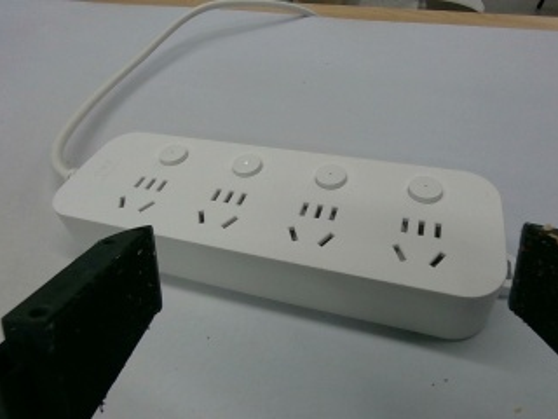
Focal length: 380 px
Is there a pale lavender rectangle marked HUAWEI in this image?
No.
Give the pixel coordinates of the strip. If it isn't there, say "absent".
[285, 224]
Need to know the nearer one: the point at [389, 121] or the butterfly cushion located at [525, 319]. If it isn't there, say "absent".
absent
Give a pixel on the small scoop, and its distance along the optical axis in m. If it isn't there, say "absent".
absent
